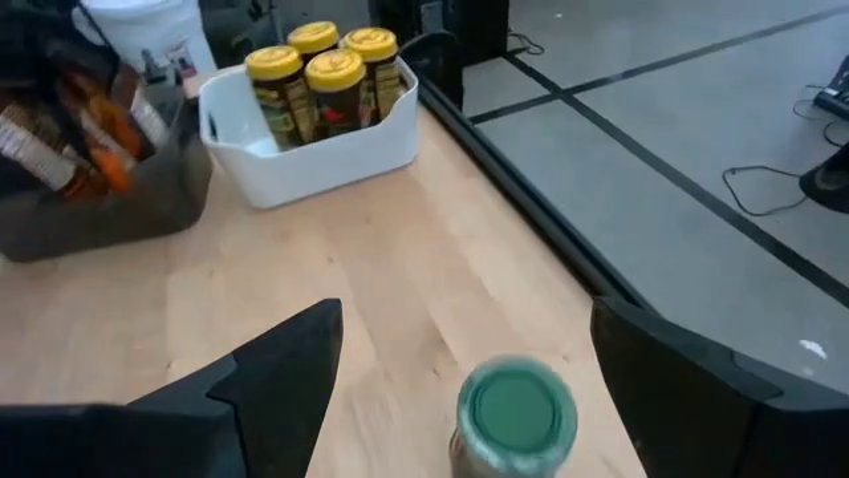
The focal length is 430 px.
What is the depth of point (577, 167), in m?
1.732
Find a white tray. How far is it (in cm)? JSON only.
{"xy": [279, 177], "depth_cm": 39.0}
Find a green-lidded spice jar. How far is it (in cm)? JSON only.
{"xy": [518, 412], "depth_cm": 16.0}
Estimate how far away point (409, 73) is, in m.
0.406
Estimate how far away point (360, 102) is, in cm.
37.7
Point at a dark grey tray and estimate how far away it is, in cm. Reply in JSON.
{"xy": [51, 226], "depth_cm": 36.6}
